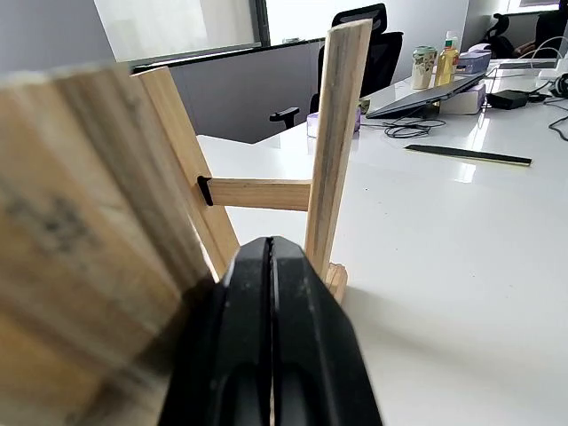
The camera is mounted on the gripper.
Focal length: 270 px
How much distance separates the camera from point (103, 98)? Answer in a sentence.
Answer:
From where the picture was taken, point (103, 98) is about 2.3 in away.
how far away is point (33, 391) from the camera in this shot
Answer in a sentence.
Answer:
From the viewpoint of this photo, point (33, 391) is 2.0 in away.
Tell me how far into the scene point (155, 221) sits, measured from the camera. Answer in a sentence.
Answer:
From where the picture was taken, point (155, 221) is about 2.7 in away.
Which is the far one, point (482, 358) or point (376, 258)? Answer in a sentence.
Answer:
In this photo, of point (482, 358) and point (376, 258), the more distant one is point (376, 258).
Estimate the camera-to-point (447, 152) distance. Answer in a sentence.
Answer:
Relative to the camera, point (447, 152) sits at a depth of 22.2 in.
